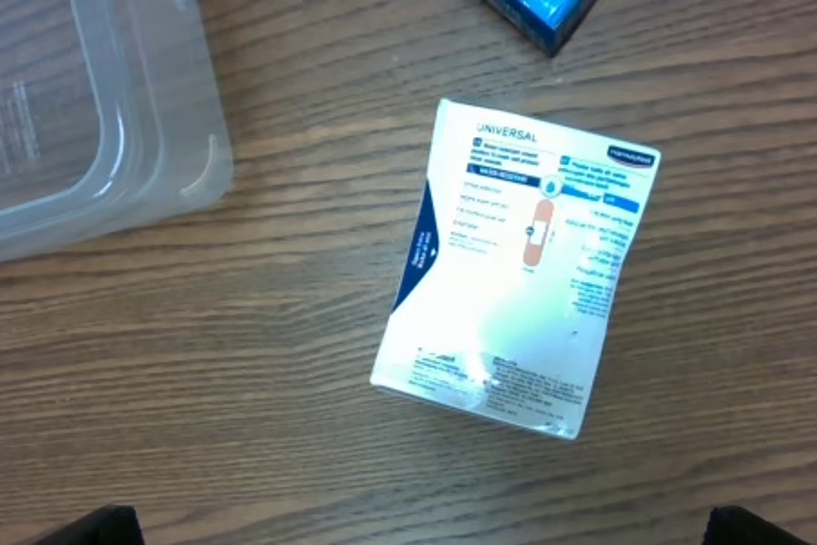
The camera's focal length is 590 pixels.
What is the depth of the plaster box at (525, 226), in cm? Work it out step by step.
Physical size ≈ 10.6 cm
Edge pixels: (479, 414), (551, 124)
Apparent size = sqrt((551 - 479)^2 + (414 - 124)^2) = 299 px
Depth = focal length * physical size / apparent size = 590 * 10.6 / 299 = 20.9 cm
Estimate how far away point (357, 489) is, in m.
0.270
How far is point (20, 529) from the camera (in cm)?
29.8
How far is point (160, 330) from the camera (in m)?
0.274
